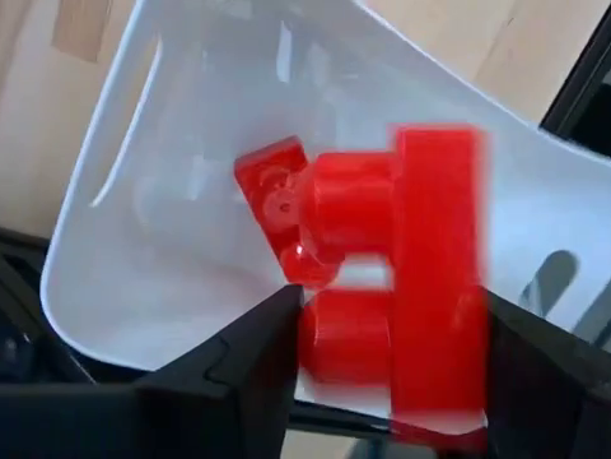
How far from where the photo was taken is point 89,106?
18.5 centimetres

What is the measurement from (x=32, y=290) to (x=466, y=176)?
0.17 m

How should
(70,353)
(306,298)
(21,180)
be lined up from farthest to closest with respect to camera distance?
1. (21,180)
2. (70,353)
3. (306,298)

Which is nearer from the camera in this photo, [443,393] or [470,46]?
[443,393]

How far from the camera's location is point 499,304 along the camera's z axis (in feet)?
0.28

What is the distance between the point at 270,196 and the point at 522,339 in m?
0.13

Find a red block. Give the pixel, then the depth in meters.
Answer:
(415,255), 0.081 meters

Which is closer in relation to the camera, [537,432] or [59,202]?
[537,432]

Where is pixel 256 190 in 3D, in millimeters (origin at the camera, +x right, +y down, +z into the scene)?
(-21, -17, 182)

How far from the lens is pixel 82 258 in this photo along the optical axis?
0.468 ft

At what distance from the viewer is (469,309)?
79 millimetres

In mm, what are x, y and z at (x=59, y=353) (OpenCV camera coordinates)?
(-84, 42, 149)

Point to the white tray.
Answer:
(167, 293)

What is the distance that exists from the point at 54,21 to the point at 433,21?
0.16 metres

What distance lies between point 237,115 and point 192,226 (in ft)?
0.19

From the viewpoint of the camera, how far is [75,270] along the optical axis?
5.42 inches

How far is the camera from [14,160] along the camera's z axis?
0.19 metres

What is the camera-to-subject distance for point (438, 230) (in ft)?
0.26

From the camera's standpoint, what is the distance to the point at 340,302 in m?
0.09
